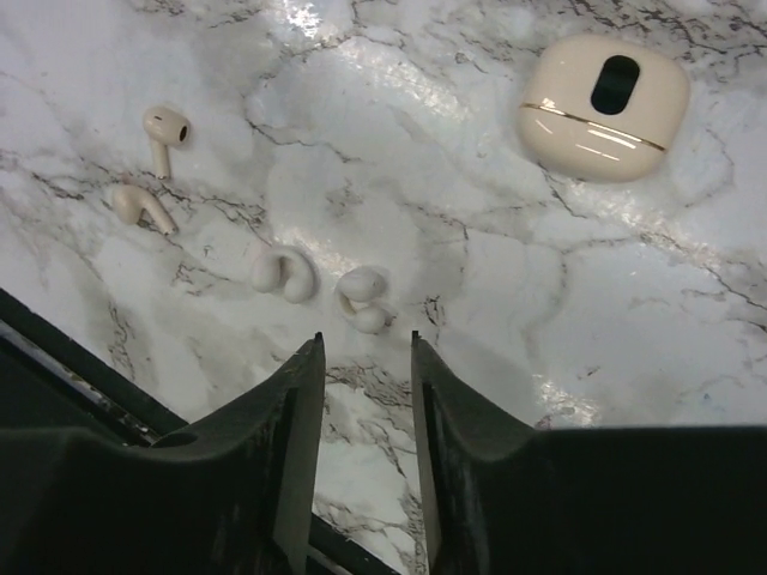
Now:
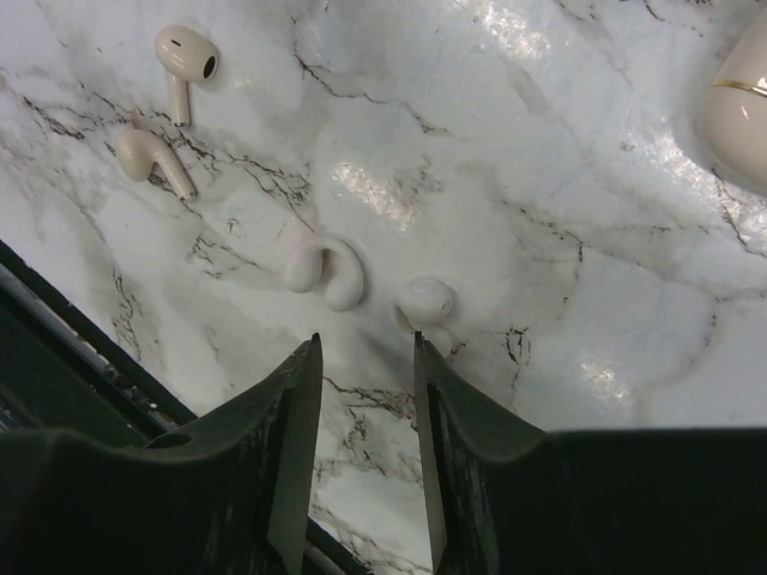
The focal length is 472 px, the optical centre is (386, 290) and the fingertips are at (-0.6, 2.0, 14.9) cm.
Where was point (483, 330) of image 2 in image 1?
[406, 303]
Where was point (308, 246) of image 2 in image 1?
[267, 256]
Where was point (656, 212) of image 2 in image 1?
[509, 197]
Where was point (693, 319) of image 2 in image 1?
[550, 269]
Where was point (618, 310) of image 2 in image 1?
[500, 271]
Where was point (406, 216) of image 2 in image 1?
[339, 224]
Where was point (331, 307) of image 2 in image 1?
[290, 300]
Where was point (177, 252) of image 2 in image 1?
[163, 279]
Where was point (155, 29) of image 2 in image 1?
[140, 111]
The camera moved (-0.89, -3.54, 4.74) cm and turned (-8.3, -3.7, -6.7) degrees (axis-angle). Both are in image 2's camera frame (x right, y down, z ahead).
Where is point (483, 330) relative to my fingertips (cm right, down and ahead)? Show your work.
In image 1: (406, 303)
Lens distortion: small
Without the rotation = (406, 303) rotated by (8.3, 3.7, 6.7) degrees = (439, 238)
Disparity in y = 238 - 330 = -92 px
Pixels from centre = 238 - 290 = -52 px
Depth = (focal length · move down - pixels from centre · move ahead) / disparity = (472 · (-3.54) - (-52) · 4.74) / (-92) = (-1670.88 - (-246.48)) / (-92) = -1424.4 / (-92) = 15.5 cm
Right of the camera = (x - centre x) · depth / focal length = (483 - 386) · 15.5 / 472 = 3.2 cm
Down from the camera = (y - centre y) · depth / focal length = (330 - 290) · 15.5 / 472 = 1.3 cm
From the fingertips = (right, down, depth) - fingertips = (3.2, 1.3, 15.5) - (-0.6, 2.0, 14.9) = (3.8, -0.7, 0.6) cm
Between the fingers? maybe
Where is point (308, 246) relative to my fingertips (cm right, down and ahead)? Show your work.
In image 1: (267, 256)
Lens distortion: small
Without the rotation = (267, 256) rotated by (8.3, 3.7, 6.7) degrees = (305, 175)
Disparity in y = 175 - 246 = -71 px
Pixels from centre = 175 - 290 = -115 px
Depth = (focal length · move down - pixels from centre · move ahead) / disparity = (472 · (-3.54) - (-115) · 4.74) / (-71) = (-1670.88 - (-545.1)) / (-71) = -1125.78 / (-71) = 15.9 cm
Right of the camera = (x - centre x) · depth / focal length = (308 - 386) · 15.9 / 472 = -2.6 cm
Down from the camera = (y - centre y) · depth / focal length = (246 - 290) · 15.9 / 472 = -1.5 cm
From the fingertips = (right, down, depth) - fingertips = (-2.6, -1.5, 15.9) - (-0.6, 2.0, 14.9) = (-2.0, -3.5, 1.0) cm
Between the fingers? no
